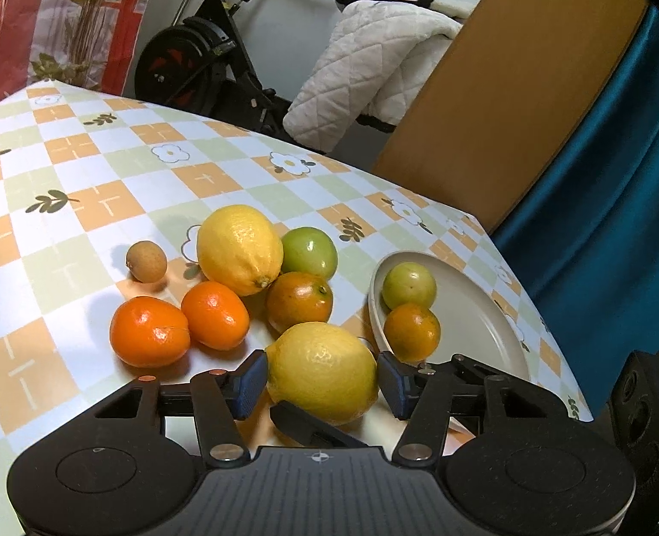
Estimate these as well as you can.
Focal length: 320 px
The dull orange-green citrus @ x=300, y=301 lies at a distance from the smooth green round fruit @ x=309, y=252 of about 47 millimeters.
The segment joining the small brown rough-skinned fruit @ x=145, y=262 and the plate @ x=479, y=318 has a length of 322 millimeters.
The table @ x=92, y=172 and the point at x=296, y=294 are 225 millimeters apart.
The distance of the point at x=158, y=435 from the point at x=521, y=394 is about 99 millimeters.
